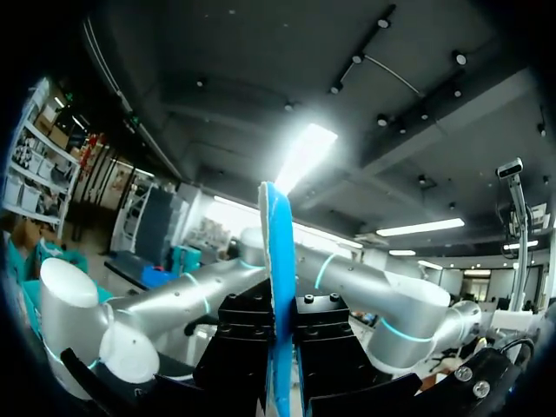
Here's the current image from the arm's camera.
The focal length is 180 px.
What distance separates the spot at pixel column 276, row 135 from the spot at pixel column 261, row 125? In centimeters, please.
31.7 cm
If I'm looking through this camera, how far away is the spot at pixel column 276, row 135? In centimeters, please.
297.6 cm
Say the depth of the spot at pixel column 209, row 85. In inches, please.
86.7 in
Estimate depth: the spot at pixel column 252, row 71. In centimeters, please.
185.6 cm
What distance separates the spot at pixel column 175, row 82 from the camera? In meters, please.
2.181 m
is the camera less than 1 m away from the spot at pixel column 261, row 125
no
